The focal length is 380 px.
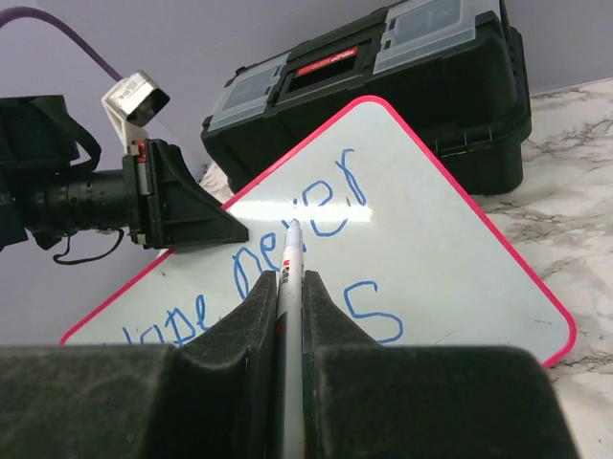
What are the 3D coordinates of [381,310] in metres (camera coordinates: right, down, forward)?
(0.067, 0.073, 0.346)

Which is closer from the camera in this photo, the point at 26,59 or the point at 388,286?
the point at 388,286

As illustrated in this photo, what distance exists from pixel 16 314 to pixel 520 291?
773 mm

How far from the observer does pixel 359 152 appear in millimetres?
357

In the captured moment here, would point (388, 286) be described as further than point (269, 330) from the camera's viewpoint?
Yes

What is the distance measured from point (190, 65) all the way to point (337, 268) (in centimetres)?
57.1

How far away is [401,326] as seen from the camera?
0.342 m

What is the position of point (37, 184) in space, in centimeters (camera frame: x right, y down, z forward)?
(-23.6, -4.1, 32.4)

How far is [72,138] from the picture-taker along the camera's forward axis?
33.4 centimetres

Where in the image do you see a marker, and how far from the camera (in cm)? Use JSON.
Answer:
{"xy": [288, 263], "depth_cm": 14.9}

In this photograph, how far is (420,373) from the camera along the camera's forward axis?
32mm

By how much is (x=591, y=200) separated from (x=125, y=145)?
48.8 centimetres

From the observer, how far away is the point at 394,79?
15.24 inches

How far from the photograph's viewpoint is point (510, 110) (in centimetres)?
38.0

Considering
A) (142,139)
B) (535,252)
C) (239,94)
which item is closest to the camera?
(142,139)

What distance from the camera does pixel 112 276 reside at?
30.78 inches

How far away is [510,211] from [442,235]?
16.8 cm

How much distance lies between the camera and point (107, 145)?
31.33 inches
